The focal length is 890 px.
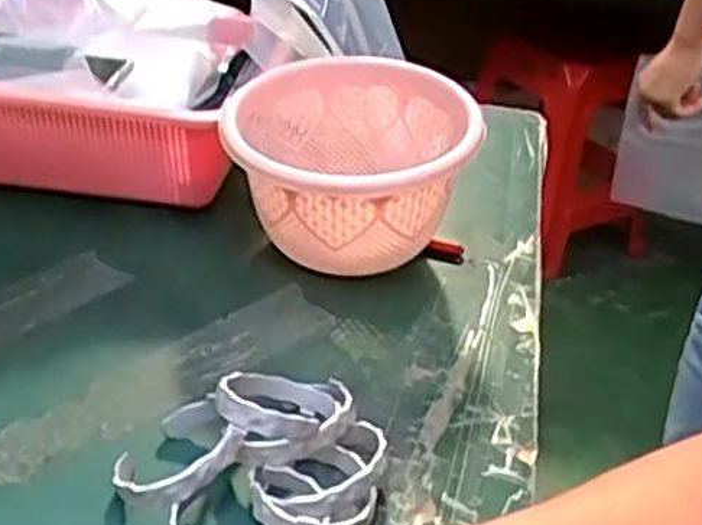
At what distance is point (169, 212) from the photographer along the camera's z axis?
57.9 centimetres

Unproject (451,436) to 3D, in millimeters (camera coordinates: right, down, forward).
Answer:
(47, 82, 420)

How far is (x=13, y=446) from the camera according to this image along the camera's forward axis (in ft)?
1.292

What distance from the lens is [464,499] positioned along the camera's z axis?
1.274 ft

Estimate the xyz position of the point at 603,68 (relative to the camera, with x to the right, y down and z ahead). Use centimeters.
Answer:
(47.0, -36.2, 167.9)

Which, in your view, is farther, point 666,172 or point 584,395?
point 584,395

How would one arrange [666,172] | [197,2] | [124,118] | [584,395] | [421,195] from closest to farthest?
[421,195] → [124,118] → [197,2] → [666,172] → [584,395]

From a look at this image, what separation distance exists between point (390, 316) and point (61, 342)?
7.08 inches

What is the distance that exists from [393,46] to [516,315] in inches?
9.03

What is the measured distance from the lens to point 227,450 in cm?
36.3

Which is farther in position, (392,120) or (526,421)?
(392,120)

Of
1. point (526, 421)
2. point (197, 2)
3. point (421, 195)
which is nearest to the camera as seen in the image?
point (526, 421)

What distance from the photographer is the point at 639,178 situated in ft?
3.949

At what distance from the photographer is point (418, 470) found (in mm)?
395

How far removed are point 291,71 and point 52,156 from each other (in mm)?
163

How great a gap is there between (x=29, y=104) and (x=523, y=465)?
356 millimetres

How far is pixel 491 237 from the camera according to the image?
0.593 metres

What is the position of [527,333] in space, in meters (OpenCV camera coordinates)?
(0.100, 0.040, 0.502)

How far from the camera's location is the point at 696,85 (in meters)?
1.017

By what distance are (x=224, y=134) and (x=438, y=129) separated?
13.8 centimetres

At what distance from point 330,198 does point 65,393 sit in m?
0.166

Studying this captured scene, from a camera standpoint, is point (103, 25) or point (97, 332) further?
point (103, 25)

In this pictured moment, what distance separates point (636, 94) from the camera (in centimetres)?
99.8
